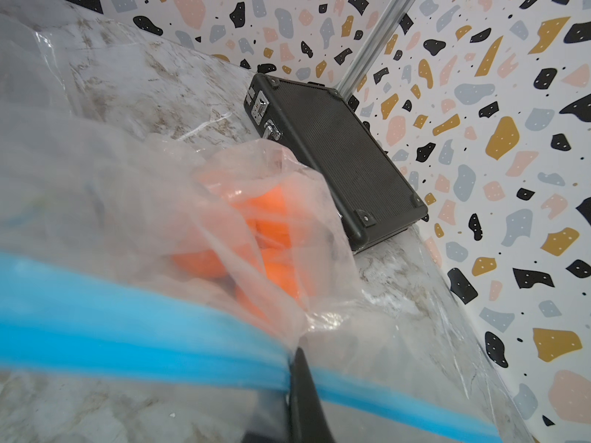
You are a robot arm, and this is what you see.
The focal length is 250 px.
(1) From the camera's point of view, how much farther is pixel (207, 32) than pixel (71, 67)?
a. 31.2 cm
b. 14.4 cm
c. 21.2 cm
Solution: c
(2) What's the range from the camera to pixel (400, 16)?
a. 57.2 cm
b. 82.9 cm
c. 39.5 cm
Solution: a
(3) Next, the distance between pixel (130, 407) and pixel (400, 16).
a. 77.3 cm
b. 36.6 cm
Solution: a
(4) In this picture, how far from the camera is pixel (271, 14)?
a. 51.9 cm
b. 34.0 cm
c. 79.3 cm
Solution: a
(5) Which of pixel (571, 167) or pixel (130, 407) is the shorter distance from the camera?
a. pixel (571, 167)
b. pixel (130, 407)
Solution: b
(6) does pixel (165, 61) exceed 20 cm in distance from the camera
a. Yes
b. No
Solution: a
